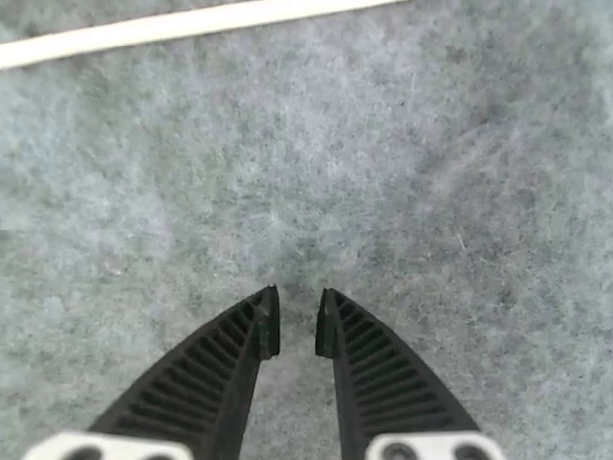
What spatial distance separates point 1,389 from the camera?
12.6 cm

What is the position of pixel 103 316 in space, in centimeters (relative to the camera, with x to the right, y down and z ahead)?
(-5.7, 2.4, 12.7)

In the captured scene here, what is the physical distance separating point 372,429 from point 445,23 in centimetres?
11.4

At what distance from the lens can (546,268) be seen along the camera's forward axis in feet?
0.470

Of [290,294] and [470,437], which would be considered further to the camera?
[290,294]

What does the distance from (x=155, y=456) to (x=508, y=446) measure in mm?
127

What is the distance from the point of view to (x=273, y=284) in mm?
132

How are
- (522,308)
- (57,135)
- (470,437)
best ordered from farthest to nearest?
(522,308)
(57,135)
(470,437)

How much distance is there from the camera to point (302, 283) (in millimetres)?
133

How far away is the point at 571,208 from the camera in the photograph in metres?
0.142

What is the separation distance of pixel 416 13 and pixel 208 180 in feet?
0.256

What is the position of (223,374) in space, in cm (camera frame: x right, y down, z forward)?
(-1.8, 3.1, 9.5)

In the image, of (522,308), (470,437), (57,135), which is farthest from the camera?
(522,308)

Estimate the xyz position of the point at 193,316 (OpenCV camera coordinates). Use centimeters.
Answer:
(-3.3, 2.5, 13.0)

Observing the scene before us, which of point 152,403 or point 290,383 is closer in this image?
point 152,403

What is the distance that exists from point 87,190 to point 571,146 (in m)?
0.145

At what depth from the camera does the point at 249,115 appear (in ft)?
0.419

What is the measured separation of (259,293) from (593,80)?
12.2 centimetres

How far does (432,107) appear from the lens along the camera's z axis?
13.4 centimetres

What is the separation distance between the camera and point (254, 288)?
0.431 ft

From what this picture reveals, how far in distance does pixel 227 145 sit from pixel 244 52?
2.6cm

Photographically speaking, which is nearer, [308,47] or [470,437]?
[470,437]

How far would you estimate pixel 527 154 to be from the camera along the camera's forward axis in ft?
0.453
